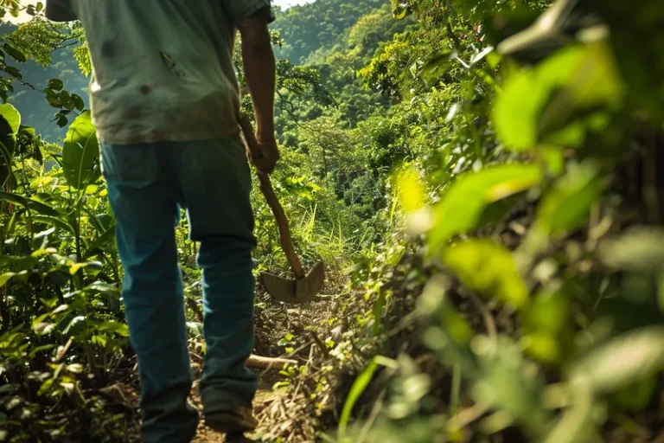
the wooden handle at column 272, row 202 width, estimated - 0.04 metres
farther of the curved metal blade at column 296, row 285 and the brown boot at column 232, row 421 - the curved metal blade
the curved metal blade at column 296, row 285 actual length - 0.19 metres
